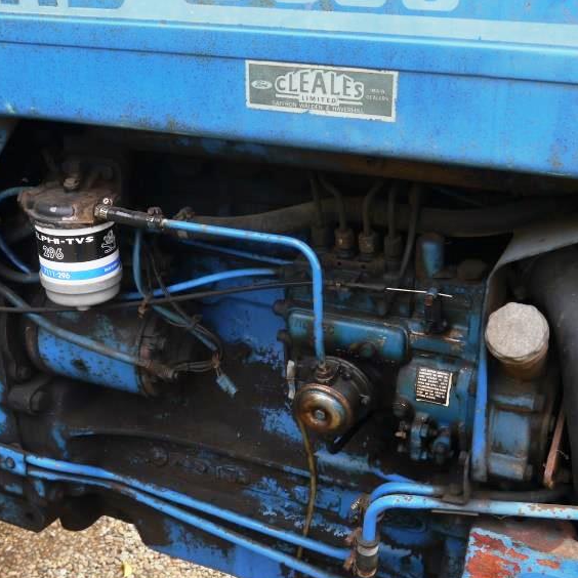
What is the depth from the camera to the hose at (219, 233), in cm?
88.9
